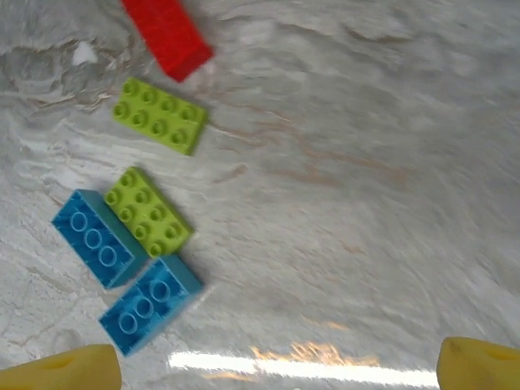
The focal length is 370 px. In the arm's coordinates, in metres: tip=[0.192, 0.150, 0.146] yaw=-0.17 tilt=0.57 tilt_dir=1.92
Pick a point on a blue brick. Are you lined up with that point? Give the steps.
Blue brick: pixel (103, 242)
Going straight down, the gripper lands at: (345, 286)
Error right in the image ≈ -0.152 m
Error up in the image ≈ 0.028 m
Image right, in the arm's axes = (cos(yaw), sin(yaw)) = (cos(-0.17), sin(-0.17)) = (0.986, -0.169)
Image up, in the arm's axes = (-sin(yaw), cos(yaw)) = (0.169, 0.986)
Move = error right × image right + error up × image up = -0.152 × (0.986, -0.169) + 0.028 × (0.169, 0.986) = (-0.145, 0.053) m
Goal = tip + move = (0.192, 0.150) + (-0.145, 0.053) = (0.047, 0.203) m
Distance to move = √((-0.145)² + 0.053²) = 0.154 m
Lined up (within 0.02 m)? 0.154 ≥ 0.02, so no
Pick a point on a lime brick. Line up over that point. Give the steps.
Lime brick: pixel (153, 112)
Going straight down, the gripper lands at: (345, 286)
Error right in the image ≈ -0.121 m
Error up in the image ≈ 0.113 m
Image right, in the arm's axes = (cos(yaw), sin(yaw)) = (cos(-0.17), sin(-0.17)) = (0.986, -0.169)
Image up, in the arm's axes = (-sin(yaw), cos(yaw)) = (0.169, 0.986)
Move = error right × image right + error up × image up = -0.121 × (0.986, -0.169) + 0.113 × (0.169, 0.986) = (-0.100, 0.132) m
Goal = tip + move = (0.192, 0.150) + (-0.100, 0.132) = (0.092, 0.282) m
Distance to move = √((-0.100)² + 0.132²) = 0.166 m
Lined up to begin with (within 0.02 m)? 0.166 ≥ 0.02, so no
